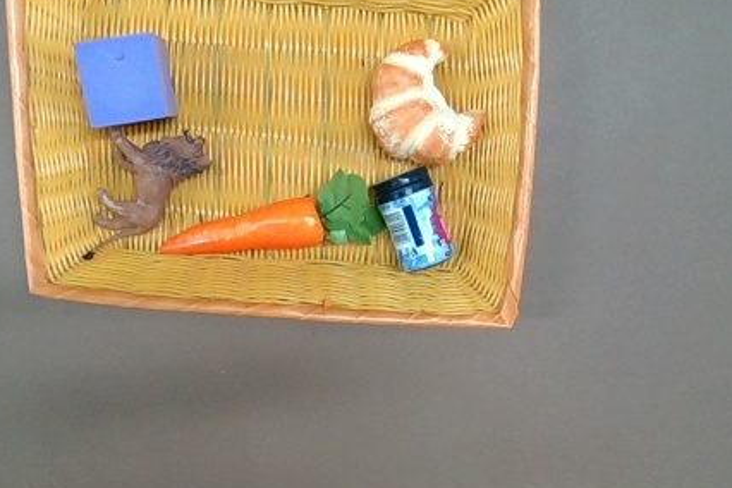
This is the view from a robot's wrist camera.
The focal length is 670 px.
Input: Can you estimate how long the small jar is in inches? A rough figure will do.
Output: 3
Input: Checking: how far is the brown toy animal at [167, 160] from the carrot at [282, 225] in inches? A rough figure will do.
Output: 4
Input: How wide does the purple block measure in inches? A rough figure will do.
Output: 3
